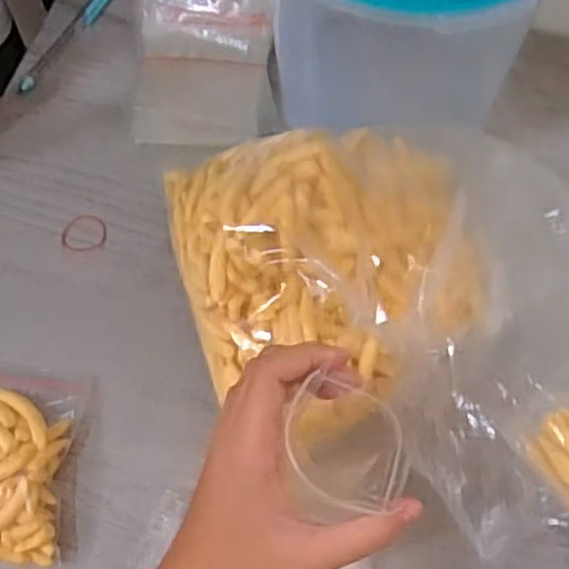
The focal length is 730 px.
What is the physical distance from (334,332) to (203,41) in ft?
0.990

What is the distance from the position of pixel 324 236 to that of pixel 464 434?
18.5cm

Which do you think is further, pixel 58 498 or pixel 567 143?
pixel 567 143

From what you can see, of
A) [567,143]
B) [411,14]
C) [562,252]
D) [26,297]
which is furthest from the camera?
[567,143]

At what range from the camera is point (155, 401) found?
507 mm

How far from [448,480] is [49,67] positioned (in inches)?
19.25

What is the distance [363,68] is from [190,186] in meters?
0.147

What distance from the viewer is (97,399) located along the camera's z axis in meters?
0.506

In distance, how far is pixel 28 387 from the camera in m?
0.504

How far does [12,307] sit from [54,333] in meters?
0.041

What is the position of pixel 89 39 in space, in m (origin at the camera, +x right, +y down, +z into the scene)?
(-0.170, -0.210, 0.651)

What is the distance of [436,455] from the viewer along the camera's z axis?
0.374 m

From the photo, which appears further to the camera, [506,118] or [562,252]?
[506,118]

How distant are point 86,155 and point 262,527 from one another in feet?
1.298

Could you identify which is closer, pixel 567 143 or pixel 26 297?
pixel 26 297

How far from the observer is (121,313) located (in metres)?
0.537

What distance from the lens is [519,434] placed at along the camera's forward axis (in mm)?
408

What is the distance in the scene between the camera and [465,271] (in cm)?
50.8

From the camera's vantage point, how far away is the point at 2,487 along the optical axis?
1.453ft

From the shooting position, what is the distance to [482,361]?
50.8cm

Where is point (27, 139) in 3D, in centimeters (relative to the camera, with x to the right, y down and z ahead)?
(-21.4, -11.8, 61.2)

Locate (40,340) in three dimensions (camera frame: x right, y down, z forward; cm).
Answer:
(-18.0, 4.2, 52.7)

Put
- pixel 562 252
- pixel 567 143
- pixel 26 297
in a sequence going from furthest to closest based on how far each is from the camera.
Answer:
pixel 567 143
pixel 26 297
pixel 562 252
